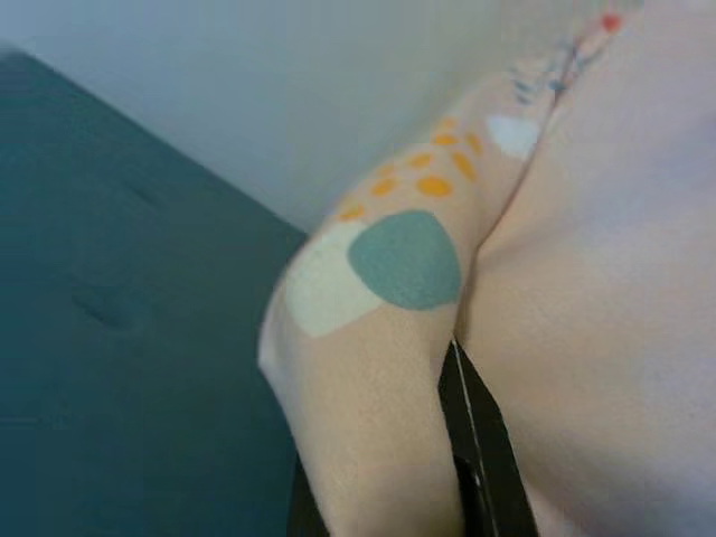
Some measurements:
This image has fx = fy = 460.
Judging from the image, how far is the surface at (x=445, y=458) from the surface at (x=503, y=297)?
It comes to 48 mm.
Judging from the image, how far is the surface at (x=440, y=216) from the surface at (x=420, y=328)?
It comes to 29 mm.
Judging from the image, how far is the surface at (x=106, y=380) from the surface at (x=540, y=157)?
It comes to 293 mm.
depth check: the surface at (x=440, y=216) beyond the surface at (x=540, y=157)?
no
What depth does the camera see the surface at (x=106, y=380) at?
It's 294 mm away.
Could you estimate how far the surface at (x=420, y=328) is from the camera?
Approximately 74 mm.
Say the depth of the surface at (x=445, y=458).
The surface at (x=445, y=458) sits about 65 mm away.
Depth of the surface at (x=503, y=297) from the viewer?
It's 103 mm away.
